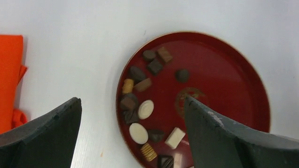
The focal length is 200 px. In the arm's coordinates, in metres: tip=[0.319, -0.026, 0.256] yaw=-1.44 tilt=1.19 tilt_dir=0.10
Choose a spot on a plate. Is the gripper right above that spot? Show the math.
Plate: at (233, 80)
Where the gripper would land: (122, 124)
Gap right in the picture ≈ 0.233 m
Gap up in the picture ≈ 0.093 m
Picture right, in the arm's axes = (cos(yaw), sin(yaw)) = (cos(-1.44), sin(-1.44)) = (0.130, -0.991)
Picture up, in the arm's axes = (-sin(yaw), cos(yaw)) = (0.991, 0.130)
Move = gap right * picture right + gap up * picture up = 0.233 * (0.130, -0.991) + 0.093 * (0.991, 0.130) = (0.122, -0.219) m
Goal = tip + move = (0.319, -0.026) + (0.122, -0.219) = (0.441, -0.245) m
Distance to move = sqrt(0.122^2 + (-0.219)^2) = 0.251 m
Lined up (within 0.02 m)? 0.251 >= 0.02, so no
